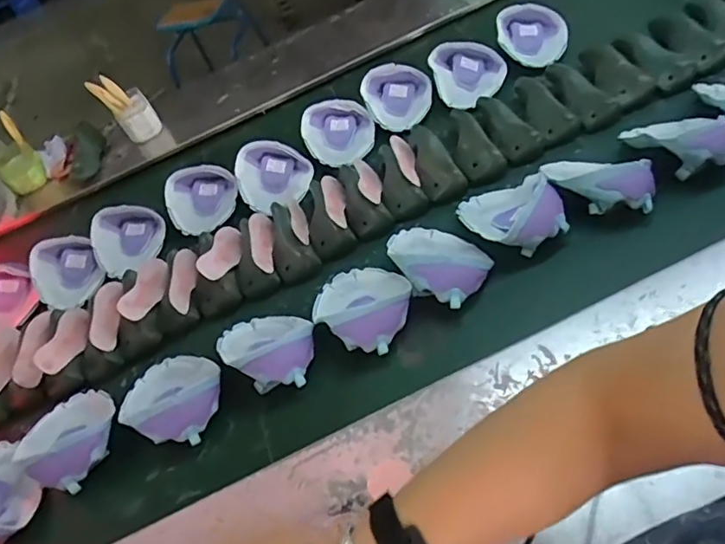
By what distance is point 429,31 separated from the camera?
135.1cm

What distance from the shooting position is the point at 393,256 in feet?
2.605

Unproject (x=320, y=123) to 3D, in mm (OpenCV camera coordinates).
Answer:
(-84, -296, 1106)

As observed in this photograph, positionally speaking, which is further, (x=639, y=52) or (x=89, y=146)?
(x=89, y=146)

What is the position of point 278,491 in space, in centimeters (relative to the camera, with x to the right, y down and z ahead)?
(-9.9, 25.7, 66.3)

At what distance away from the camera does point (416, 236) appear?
88.2 cm

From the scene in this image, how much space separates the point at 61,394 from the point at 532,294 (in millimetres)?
747

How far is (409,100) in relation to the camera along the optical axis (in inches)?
43.98

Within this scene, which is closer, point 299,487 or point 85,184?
point 299,487

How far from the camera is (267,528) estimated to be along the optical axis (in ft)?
2.118

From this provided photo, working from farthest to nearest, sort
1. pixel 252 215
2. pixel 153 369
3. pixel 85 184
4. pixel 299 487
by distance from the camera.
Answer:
pixel 85 184 → pixel 252 215 → pixel 153 369 → pixel 299 487

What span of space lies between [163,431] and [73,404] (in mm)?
220

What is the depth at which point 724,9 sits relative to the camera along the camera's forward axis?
1.013 m

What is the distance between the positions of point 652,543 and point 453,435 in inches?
8.65

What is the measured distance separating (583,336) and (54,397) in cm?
80.1

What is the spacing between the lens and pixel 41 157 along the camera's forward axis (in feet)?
4.359

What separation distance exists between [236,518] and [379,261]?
0.417m

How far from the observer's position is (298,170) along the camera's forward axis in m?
1.073

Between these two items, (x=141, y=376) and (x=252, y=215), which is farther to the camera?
(x=252, y=215)

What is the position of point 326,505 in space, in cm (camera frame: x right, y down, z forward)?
(-4.1, 26.3, 63.9)

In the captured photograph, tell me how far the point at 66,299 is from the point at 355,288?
55.7cm

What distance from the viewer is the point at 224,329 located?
33.25 inches

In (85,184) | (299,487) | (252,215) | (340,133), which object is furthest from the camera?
(85,184)
